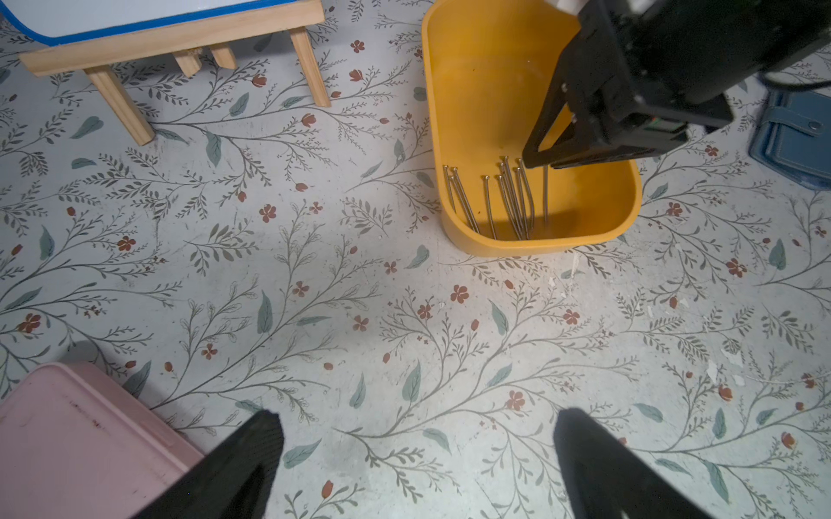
To aim the arm at the nails @ (488, 204), jog it 0.073m to the right and 0.003m up.
In the gripper's forward direction, the gap from the tips to the nails @ (488, 204) measures 0.219m.
